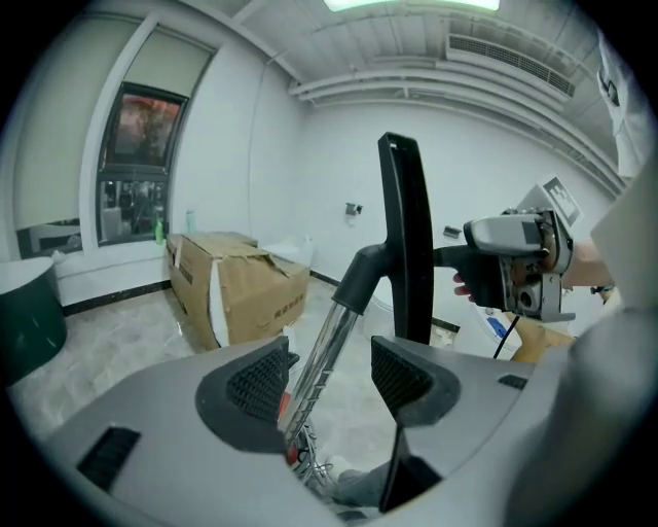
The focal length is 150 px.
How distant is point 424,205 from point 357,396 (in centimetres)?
104.0

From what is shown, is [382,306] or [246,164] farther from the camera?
[246,164]

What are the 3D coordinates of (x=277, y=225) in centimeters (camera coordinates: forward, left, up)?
(208.9, 77.6, 49.6)

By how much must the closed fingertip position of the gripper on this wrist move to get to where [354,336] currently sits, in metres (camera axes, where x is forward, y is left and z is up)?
(1.135, -0.181, -0.590)

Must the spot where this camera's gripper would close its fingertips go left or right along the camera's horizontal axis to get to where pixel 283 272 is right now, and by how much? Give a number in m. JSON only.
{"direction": "left", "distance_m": 0.326}

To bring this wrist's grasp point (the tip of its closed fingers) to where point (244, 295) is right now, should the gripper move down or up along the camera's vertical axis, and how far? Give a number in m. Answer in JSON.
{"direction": "down", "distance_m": 0.118}

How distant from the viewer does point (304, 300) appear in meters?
1.34

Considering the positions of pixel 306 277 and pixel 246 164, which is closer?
pixel 306 277

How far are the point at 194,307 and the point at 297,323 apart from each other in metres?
0.79

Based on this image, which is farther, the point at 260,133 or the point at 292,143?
the point at 292,143

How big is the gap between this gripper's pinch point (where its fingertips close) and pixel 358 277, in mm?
54

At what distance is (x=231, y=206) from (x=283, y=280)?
1.19 meters

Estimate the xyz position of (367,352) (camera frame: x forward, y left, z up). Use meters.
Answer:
(1.090, -0.275, -0.713)

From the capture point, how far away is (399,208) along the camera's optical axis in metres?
0.13

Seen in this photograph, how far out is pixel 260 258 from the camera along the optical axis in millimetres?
797

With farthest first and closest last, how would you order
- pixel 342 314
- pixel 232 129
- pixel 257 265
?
pixel 232 129 → pixel 257 265 → pixel 342 314

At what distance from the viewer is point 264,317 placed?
871mm

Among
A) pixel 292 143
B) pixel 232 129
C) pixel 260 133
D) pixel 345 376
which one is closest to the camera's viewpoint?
pixel 345 376

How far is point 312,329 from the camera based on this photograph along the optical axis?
1210 mm

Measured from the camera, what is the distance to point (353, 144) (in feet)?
5.42

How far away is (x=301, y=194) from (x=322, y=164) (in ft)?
1.62

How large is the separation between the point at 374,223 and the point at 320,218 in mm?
713

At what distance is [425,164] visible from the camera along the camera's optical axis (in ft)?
4.53

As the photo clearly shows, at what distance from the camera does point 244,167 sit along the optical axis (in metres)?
1.44

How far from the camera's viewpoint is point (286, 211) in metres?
2.14

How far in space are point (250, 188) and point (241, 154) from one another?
1.310ft

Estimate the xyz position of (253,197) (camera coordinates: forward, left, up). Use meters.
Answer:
(1.678, 0.949, 0.772)
